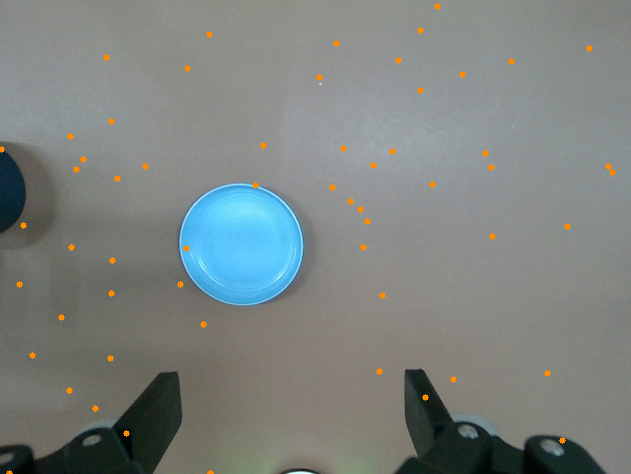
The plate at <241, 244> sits 24.7 in from the camera.
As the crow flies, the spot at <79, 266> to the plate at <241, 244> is 11.1 in.
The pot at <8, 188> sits 22.9 in from the camera.
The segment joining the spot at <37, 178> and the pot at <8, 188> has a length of 1.8 in.
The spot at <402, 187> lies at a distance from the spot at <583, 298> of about 14.6 in.
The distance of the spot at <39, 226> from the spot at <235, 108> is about 15.2 in.
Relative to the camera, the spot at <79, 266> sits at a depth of 25.4 in.
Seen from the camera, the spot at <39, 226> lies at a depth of 24.9 in.
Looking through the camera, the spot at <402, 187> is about 24.5 in away.
